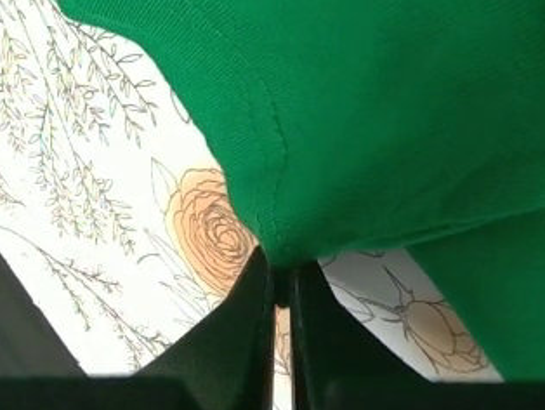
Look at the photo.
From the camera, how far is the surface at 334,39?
It's about 12 centimeters away.
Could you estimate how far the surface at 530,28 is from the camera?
Its depth is about 10 centimeters.
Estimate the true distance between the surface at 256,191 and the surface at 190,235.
The distance is about 4 centimeters.
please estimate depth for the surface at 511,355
I'd say 13 centimeters.
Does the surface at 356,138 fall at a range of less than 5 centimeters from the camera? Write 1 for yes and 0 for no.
0
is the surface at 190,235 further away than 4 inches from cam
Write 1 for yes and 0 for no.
1
